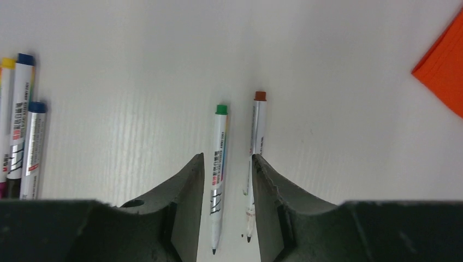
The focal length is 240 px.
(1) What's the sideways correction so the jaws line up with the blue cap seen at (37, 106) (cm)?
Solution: 15.3 cm left.
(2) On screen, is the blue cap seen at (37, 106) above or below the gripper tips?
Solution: Above.
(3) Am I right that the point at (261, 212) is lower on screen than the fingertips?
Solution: Yes.
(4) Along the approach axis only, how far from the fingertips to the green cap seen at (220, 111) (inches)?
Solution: 2.2 in.
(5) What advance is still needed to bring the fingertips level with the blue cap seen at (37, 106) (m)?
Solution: 0.053 m.
